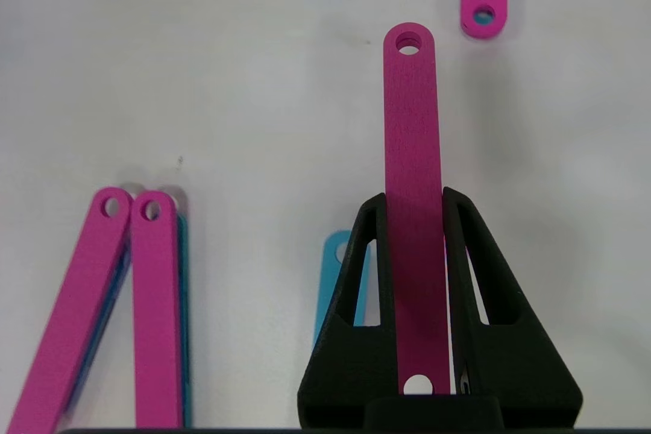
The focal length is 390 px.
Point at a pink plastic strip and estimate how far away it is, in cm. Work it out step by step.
Pixel: (76, 311)
Edge pixels: (53, 307), (97, 323)
Apparent span = √((97 − 53)² + (323 − 307)²) = 47 px
Physical span ≈ 2.1 cm
Depth = focal length × physical span / apparent span = 390 × 2.1 / 47 = 17.4 cm
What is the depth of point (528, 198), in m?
0.17
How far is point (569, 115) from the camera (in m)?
0.17
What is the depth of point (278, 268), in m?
0.18
